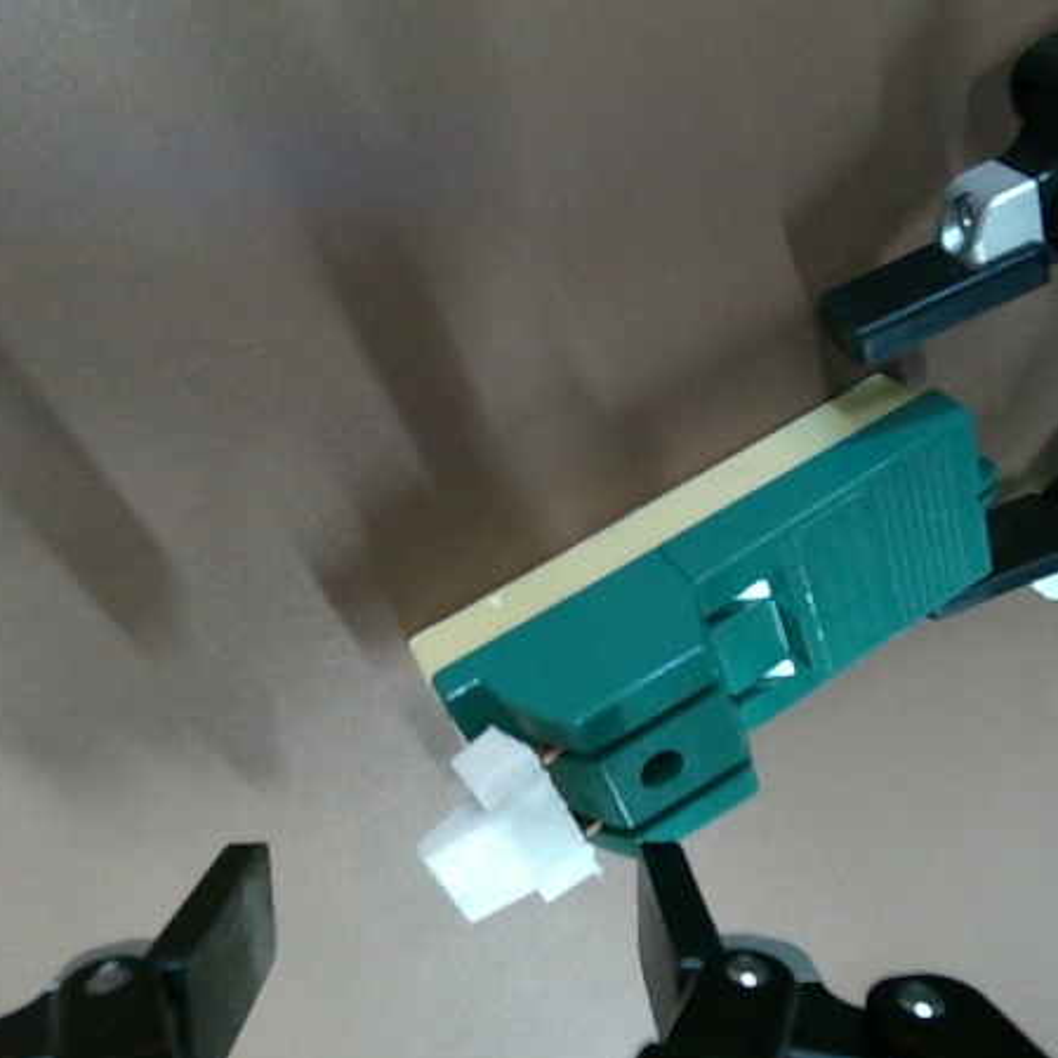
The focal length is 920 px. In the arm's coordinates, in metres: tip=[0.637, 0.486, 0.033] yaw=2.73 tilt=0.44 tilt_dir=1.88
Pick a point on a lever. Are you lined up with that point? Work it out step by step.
Lever: at (507, 842)
Spot straight below the gripper: (457, 901)
Offset right in the picture ≈ 0.009 m
Offset up in the picture ≈ 0.012 m
Picture right, in the arm's axes = (cos(yaw), sin(yaw)) = (cos(2.73), sin(2.73)) = (-0.916, 0.400)
Picture up, in the arm's axes = (-sin(yaw), cos(yaw)) = (-0.400, -0.916)
Move = offset right · picture right + offset up · picture up = 0.009 · (-0.916, 0.400) + 0.012 · (-0.400, -0.916) = (-0.013, -0.007) m
New position = tip + move = (0.637, 0.486) + (-0.013, -0.007) = (0.624, 0.479) m
Length of the move = √((-0.013)² + (-0.007)²) = 0.015 m
Lined up (within 0.02 m)? 0.015 < 0.02, so yes
